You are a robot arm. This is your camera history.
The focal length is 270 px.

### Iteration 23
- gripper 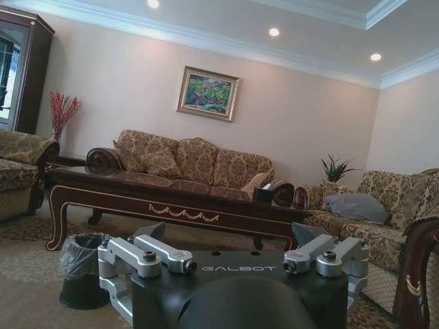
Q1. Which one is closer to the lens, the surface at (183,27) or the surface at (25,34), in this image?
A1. The surface at (25,34)

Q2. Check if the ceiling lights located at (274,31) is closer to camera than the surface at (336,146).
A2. Yes


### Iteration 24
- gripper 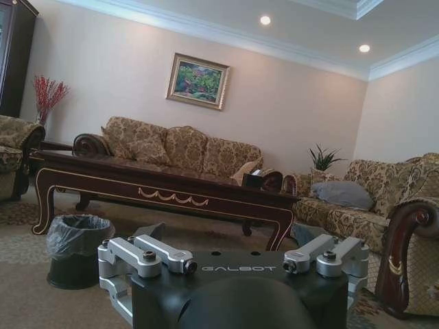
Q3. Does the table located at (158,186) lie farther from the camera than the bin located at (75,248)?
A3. Yes


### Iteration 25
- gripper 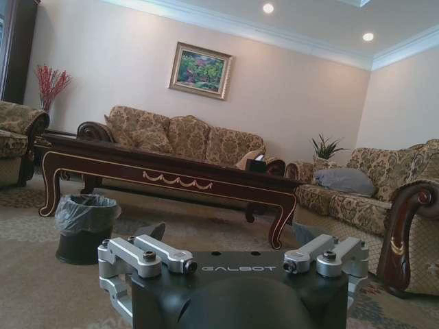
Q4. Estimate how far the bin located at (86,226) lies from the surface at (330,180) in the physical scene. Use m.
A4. Around 1.98 metres

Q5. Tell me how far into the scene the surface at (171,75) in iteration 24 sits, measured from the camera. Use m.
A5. Around 3.71 metres

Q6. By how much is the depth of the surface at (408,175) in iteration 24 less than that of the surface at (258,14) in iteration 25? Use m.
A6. 1.37 metres

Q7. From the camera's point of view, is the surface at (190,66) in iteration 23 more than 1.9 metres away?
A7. Yes

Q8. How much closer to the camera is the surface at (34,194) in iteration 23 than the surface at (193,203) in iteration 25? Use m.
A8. 0.76 metres

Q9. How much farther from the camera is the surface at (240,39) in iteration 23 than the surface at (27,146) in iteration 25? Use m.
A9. 1.71 metres

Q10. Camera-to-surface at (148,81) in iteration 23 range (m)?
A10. Around 3.73 metres

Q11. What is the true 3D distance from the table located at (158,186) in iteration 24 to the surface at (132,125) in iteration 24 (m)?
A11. Around 1.93 metres

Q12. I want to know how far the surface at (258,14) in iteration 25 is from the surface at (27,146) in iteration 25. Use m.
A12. Around 3.16 metres

